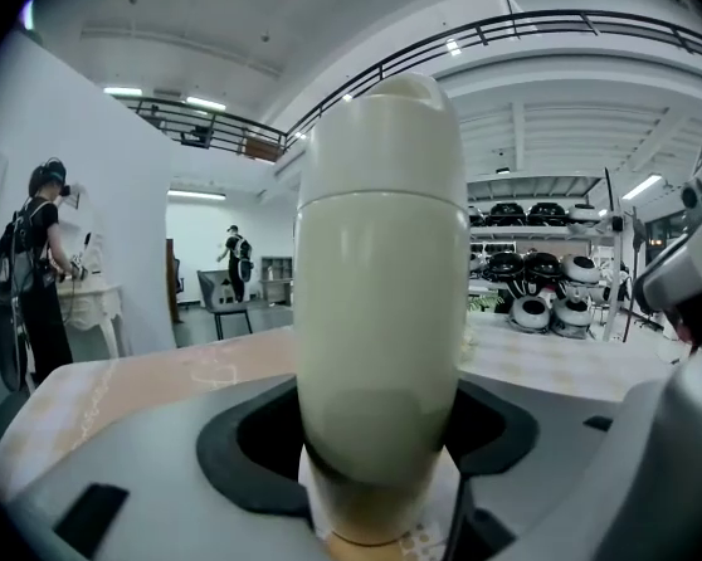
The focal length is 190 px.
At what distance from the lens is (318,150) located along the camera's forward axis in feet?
0.234

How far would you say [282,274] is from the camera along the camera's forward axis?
5033mm

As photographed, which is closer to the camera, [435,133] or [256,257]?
[435,133]

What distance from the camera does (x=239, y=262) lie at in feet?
11.983

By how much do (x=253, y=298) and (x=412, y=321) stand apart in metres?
5.104

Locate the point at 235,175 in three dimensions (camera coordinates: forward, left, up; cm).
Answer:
(329.4, 235.4, 208.9)

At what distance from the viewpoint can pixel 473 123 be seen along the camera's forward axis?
1.635 m

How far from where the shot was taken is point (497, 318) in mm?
1509

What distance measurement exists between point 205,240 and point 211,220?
469mm

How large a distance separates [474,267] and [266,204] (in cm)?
491.2

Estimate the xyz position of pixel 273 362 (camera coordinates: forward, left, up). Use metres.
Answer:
(0.253, 0.112, -0.117)

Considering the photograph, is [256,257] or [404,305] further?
[256,257]

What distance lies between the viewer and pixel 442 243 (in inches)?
2.47

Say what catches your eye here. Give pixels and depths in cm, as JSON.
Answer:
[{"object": "cream bottle", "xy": [378, 335], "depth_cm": 6.3}]

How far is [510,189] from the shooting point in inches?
49.96

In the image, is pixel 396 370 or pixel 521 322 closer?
pixel 396 370

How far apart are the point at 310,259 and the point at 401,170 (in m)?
0.047

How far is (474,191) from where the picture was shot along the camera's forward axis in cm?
148.9
